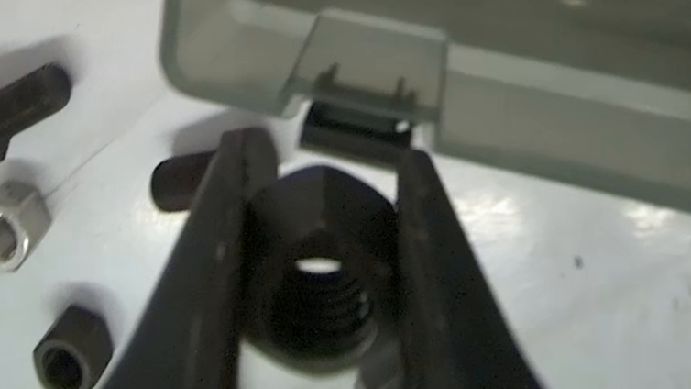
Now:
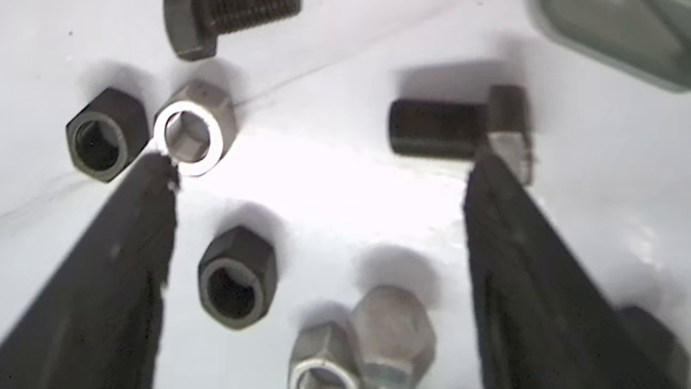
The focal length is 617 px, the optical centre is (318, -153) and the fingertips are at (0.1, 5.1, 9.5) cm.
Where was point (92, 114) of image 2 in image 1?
out of view
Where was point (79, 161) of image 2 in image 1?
out of view
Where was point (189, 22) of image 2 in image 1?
out of view
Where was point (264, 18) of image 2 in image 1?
[32, 119]
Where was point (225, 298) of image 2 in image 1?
[59, 375]
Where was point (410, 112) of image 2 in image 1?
[165, 173]
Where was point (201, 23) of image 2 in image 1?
out of view
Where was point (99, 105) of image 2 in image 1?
out of view
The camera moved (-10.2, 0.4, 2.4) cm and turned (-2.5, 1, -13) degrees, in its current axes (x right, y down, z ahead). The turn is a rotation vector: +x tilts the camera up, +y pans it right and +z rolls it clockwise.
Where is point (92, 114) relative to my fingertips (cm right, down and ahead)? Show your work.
In image 1: out of view, so can't triangulate
Depth by eye ≈ 20.4 cm
Right of the camera ≈ -7.5 cm
Down from the camera ≈ 8.2 cm
Offset = (right, down, depth) - fingertips = (-7.5, 8.2, 20.4) - (0.1, 5.1, 9.5) = (-7.6, 3.1, 10.9) cm
Is that point where the fingertips would close? no
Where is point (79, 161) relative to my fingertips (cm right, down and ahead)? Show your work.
In image 1: out of view, so can't triangulate
Depth by eye ≈ 20.8 cm
Right of the camera ≈ -8.1 cm
Down from the camera ≈ 9.9 cm
Offset = (right, down, depth) - fingertips = (-8.1, 9.9, 20.8) - (0.1, 5.1, 9.5) = (-8.2, 4.8, 11.3) cm
Is that point where the fingertips would close? no
